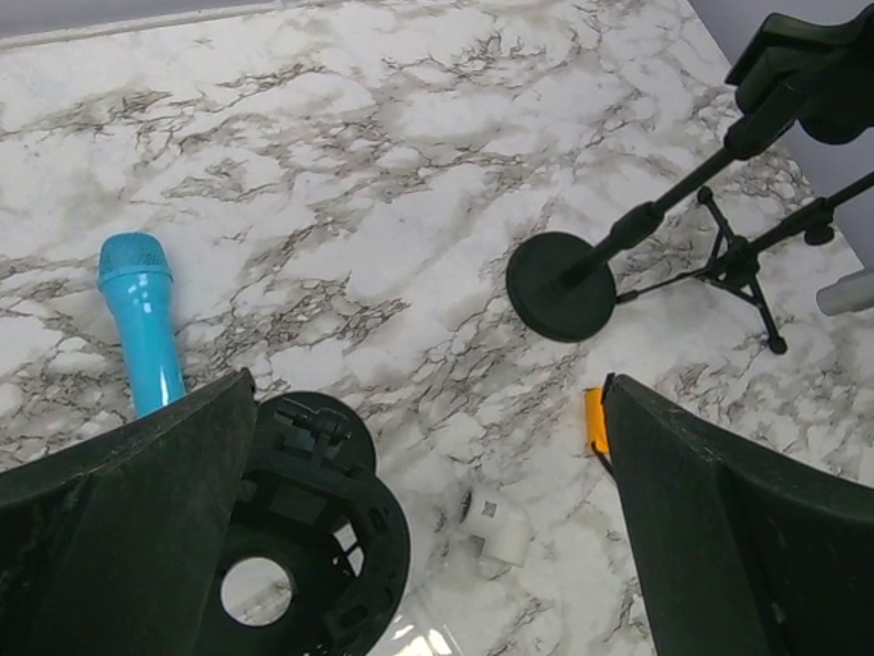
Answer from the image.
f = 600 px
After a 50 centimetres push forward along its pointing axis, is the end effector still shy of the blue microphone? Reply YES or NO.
NO
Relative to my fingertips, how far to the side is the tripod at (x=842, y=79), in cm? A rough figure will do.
Measured sideways from the fingers, the position of the tripod at (x=842, y=79) is 20 centimetres to the right.
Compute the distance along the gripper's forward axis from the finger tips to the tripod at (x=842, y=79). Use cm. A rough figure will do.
The axial distance from the jaws to the tripod at (x=842, y=79) is 19 centimetres.
